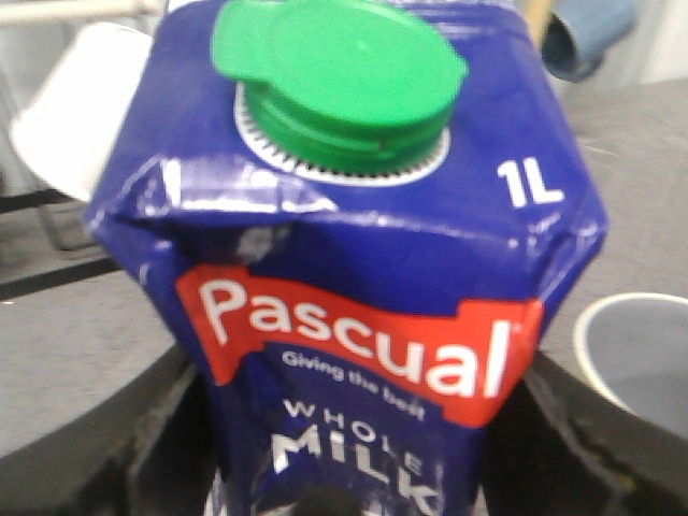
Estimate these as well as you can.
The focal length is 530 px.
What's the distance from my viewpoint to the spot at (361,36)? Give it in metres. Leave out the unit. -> 0.068
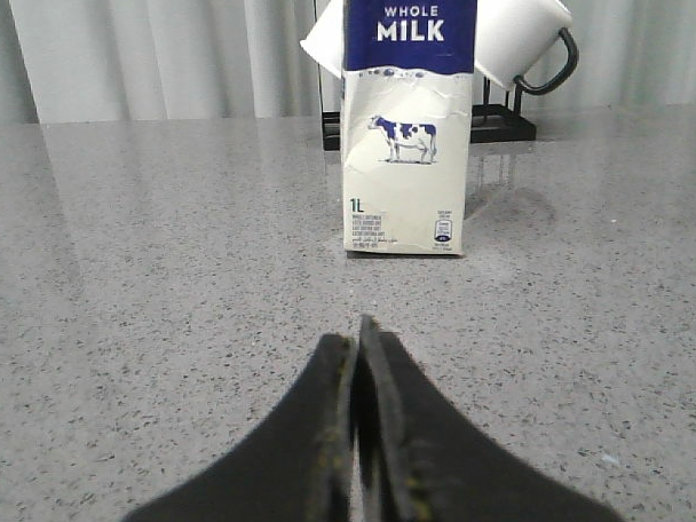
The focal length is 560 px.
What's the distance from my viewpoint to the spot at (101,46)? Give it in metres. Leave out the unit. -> 0.712
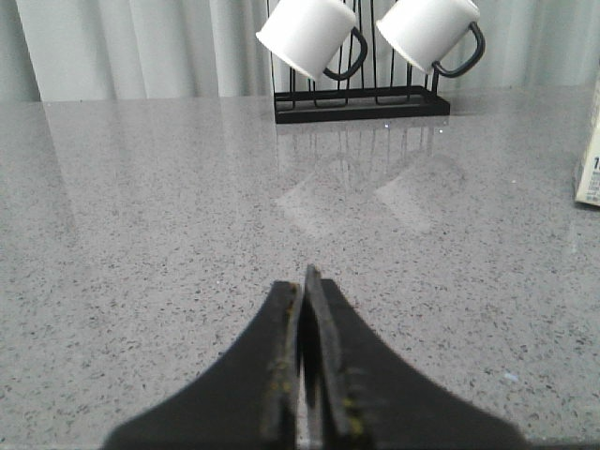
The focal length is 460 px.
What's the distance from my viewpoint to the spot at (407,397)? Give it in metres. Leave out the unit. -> 0.062
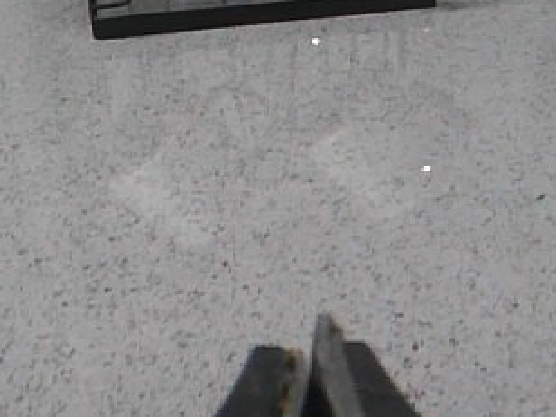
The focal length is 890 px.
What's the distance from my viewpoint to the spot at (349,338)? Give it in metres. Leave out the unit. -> 0.334
